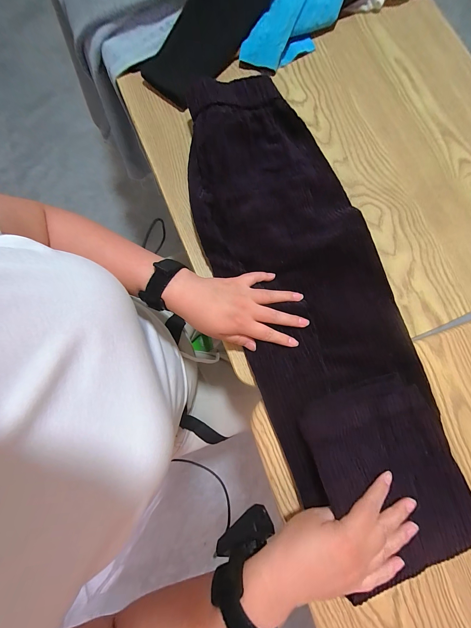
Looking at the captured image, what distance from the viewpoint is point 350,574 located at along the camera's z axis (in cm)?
21.8

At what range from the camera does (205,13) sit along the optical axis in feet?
1.394

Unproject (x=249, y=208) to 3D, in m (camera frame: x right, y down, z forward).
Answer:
(0.022, -0.147, 0.355)

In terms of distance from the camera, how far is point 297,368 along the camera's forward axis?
0.315 meters

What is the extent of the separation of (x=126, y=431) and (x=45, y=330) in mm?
102

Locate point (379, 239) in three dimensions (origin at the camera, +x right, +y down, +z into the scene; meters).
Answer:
(0.222, -0.112, 0.373)

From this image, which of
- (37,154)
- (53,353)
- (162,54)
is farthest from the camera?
(37,154)

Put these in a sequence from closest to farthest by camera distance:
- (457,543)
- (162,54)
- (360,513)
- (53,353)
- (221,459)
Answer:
(53,353) < (360,513) < (457,543) < (162,54) < (221,459)

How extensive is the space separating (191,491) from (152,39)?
4.269ft

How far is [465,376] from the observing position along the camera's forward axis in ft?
1.067

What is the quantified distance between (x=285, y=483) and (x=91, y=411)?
0.249 m

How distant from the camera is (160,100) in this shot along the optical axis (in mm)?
438

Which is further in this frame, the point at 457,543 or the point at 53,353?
the point at 457,543

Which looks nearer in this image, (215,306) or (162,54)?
(215,306)

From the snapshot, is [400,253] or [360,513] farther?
[400,253]

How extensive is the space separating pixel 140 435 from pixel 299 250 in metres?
0.286

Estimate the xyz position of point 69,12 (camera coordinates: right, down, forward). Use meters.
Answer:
(-0.285, -0.523, 0.467)

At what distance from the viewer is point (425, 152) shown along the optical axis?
1.305ft

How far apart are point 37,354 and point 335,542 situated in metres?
0.297

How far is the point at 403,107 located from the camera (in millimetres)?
417

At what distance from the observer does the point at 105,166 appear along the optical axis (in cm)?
123.4

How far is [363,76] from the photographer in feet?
1.400

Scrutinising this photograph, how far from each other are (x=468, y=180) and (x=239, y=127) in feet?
1.221
